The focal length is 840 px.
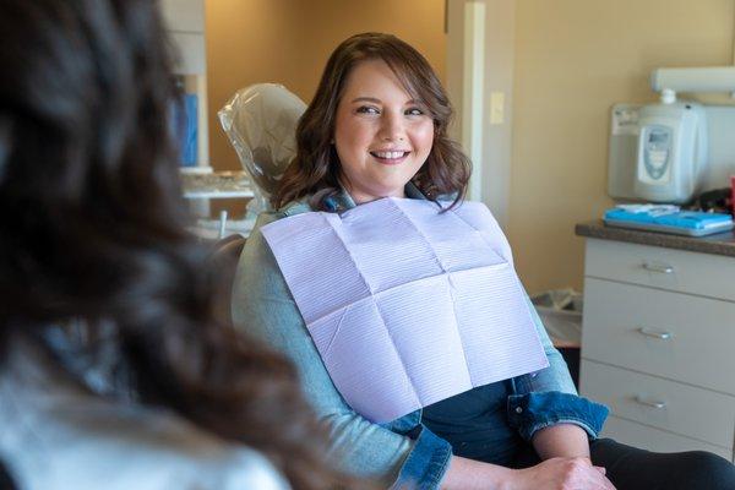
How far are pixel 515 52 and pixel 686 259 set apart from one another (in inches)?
51.4

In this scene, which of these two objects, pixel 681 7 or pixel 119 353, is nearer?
pixel 119 353

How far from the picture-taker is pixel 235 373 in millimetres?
518

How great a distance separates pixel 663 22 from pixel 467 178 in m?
1.41

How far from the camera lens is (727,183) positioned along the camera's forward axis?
9.11 feet

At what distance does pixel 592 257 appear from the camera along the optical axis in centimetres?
261

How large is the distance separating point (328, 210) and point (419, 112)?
0.28 m

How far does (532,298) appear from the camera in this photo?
313 cm

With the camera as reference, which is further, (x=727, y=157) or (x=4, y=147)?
(x=727, y=157)

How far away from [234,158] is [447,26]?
2.85 meters

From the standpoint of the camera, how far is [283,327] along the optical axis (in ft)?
4.86

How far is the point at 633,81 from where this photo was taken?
9.75 ft

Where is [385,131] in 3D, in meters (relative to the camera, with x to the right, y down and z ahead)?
(0.04, -0.23, 1.71)

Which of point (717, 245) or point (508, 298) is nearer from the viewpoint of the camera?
point (508, 298)

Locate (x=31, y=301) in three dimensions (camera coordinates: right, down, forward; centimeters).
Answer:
(-17, 3, 42)

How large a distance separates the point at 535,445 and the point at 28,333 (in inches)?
50.2

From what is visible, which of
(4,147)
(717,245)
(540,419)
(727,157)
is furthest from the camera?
(727,157)

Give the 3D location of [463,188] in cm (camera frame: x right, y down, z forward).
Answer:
(21, -12, 184)

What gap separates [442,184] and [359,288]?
0.40 m

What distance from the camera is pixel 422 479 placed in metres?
1.40

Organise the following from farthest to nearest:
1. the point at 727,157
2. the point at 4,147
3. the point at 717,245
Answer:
the point at 727,157, the point at 717,245, the point at 4,147

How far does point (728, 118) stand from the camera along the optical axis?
2740 millimetres

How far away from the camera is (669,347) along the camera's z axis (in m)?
2.45
